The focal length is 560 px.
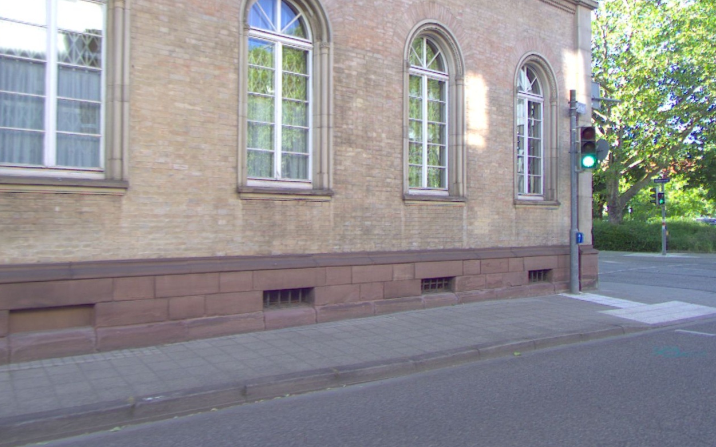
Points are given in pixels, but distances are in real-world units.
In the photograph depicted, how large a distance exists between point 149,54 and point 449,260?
584cm

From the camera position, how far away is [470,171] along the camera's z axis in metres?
10.2

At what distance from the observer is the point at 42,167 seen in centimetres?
570

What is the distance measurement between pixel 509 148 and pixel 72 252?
810cm

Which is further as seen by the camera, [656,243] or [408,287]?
[656,243]

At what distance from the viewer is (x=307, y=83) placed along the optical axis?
8.07m

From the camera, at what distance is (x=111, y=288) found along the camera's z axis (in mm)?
5954

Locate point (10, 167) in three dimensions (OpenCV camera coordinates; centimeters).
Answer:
(-362, -56, 550)

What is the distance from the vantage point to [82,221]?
580 centimetres

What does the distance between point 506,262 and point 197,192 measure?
6.32m

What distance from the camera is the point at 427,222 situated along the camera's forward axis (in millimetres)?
9532

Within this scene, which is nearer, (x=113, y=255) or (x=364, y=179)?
(x=113, y=255)

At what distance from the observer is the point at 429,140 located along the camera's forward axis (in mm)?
9886

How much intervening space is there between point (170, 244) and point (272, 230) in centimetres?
146

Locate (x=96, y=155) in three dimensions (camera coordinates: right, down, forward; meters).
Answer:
(-2.97, -0.75, 6.11)

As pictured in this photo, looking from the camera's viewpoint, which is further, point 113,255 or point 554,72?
point 554,72

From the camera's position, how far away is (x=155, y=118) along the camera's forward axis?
6.35 m

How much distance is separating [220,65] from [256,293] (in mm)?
2838

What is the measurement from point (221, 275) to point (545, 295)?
21.5ft

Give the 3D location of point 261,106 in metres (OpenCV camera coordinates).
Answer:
(-1.35, -1.57, 7.70)

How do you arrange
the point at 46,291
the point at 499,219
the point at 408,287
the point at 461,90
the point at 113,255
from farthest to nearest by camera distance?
the point at 499,219, the point at 461,90, the point at 408,287, the point at 113,255, the point at 46,291

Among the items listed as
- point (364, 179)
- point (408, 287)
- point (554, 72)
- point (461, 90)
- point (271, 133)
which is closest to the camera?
point (271, 133)

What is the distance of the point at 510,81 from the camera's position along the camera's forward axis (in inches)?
435
